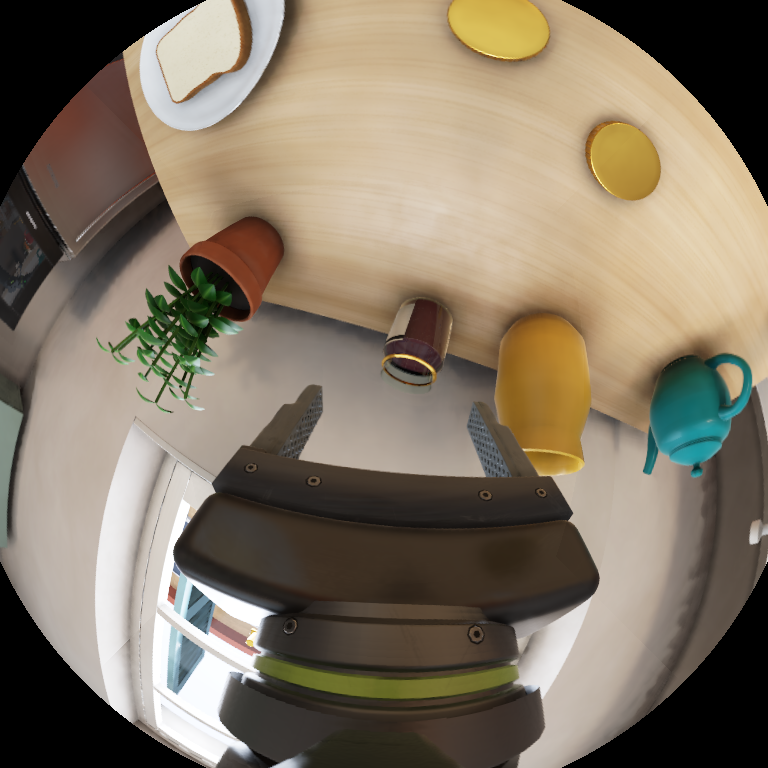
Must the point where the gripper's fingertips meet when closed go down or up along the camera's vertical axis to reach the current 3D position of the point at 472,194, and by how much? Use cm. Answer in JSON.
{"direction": "up", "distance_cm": 17.0}

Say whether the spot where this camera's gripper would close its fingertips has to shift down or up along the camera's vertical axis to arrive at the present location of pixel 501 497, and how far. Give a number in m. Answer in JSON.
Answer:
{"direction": "down", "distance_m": 0.019}

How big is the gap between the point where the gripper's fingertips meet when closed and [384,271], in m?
0.178

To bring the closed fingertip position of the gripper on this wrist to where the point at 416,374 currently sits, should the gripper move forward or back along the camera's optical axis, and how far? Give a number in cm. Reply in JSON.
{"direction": "forward", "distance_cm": 15.2}

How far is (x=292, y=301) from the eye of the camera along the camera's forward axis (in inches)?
14.63

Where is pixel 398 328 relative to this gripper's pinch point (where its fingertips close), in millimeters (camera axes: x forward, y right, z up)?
(107, 7, 75)

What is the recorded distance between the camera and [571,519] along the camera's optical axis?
29.4cm

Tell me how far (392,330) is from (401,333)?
20 millimetres

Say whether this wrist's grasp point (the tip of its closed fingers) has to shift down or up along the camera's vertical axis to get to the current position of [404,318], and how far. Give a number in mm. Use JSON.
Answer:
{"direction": "up", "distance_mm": 87}

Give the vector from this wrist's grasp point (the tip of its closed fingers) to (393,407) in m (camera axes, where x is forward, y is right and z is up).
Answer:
(0.198, 0.005, -0.018)

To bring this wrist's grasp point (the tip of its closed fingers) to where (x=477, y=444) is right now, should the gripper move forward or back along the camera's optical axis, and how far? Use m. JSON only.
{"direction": "back", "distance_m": 0.024}

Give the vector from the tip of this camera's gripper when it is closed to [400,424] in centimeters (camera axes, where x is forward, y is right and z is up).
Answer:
(18.8, 1.5, -4.1)

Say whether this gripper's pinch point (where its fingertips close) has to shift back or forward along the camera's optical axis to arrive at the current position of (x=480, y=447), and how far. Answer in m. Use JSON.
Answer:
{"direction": "back", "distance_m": 0.029}

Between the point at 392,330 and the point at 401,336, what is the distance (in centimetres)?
2.3

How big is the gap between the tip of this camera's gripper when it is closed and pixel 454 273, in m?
0.165

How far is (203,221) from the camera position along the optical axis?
24.7 cm

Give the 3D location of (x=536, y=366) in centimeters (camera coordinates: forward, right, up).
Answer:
(20.4, 13.9, 1.6)

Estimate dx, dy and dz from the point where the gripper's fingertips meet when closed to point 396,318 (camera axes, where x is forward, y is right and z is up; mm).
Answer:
(126, 6, 91)

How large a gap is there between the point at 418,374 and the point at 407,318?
0.248 feet

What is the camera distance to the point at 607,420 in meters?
0.371
